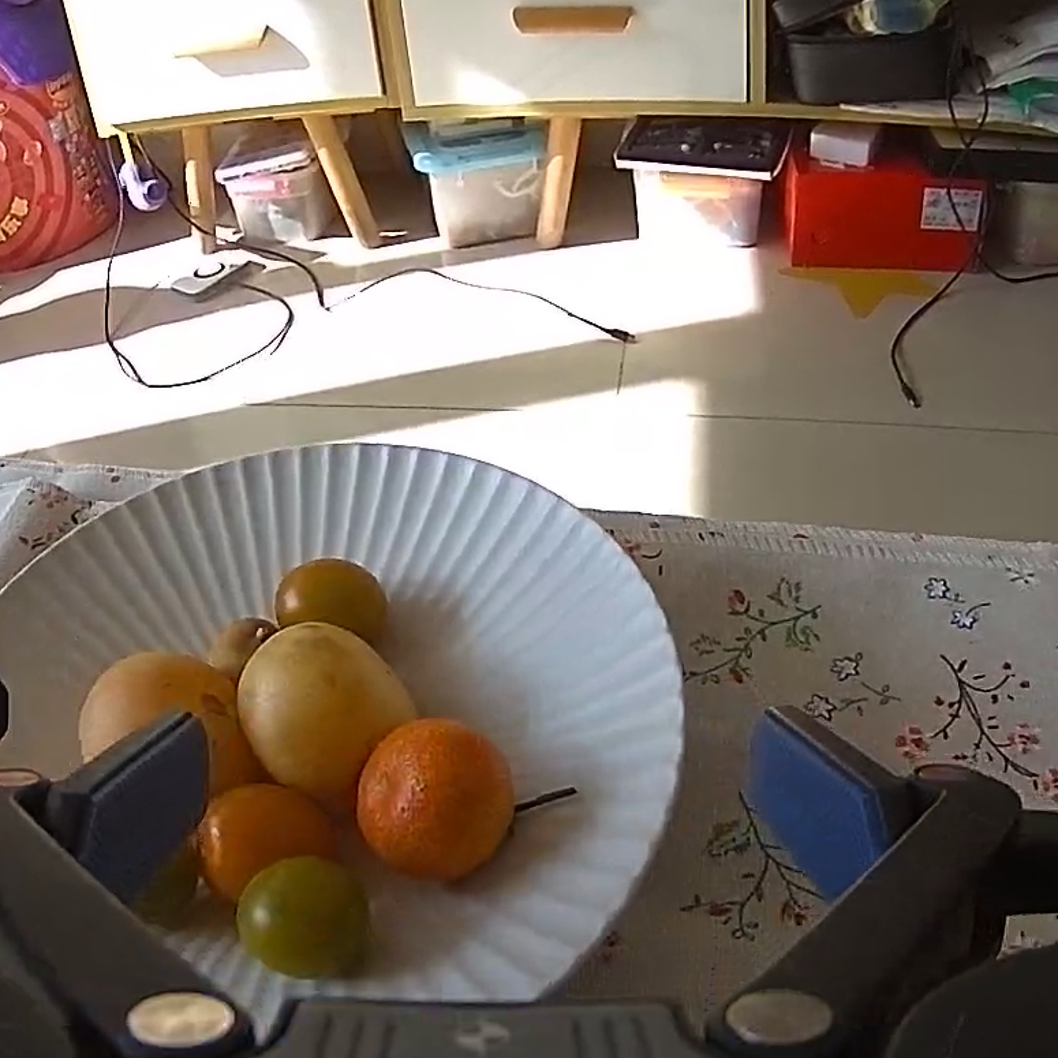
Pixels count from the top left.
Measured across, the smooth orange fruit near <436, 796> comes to 4 cm.
